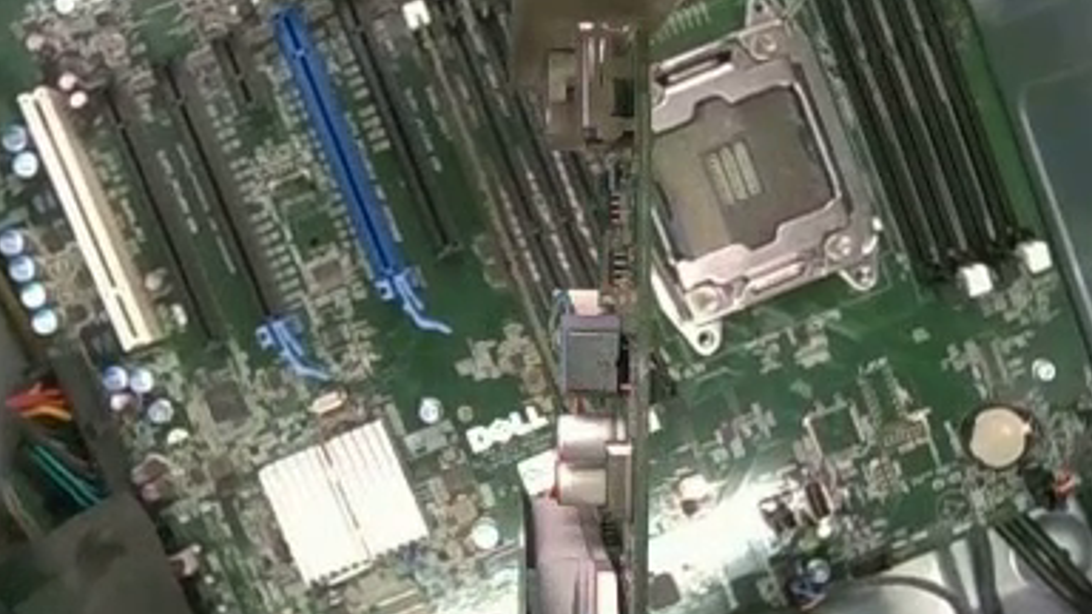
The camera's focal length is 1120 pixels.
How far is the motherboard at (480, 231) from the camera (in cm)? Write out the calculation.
Physical size: about 30.6 cm
Endpoints: (95, 380), (976, 42)
Size in pixels = sqrt((976 - 95)^2 + (380 - 42)^2) = 944 px
Distance from the camera = focal length * physical size / size in pixels = 1120 * 30.6 / 944 = 36.3 cm
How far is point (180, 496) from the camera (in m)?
0.369
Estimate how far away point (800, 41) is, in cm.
36.0
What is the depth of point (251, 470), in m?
0.369
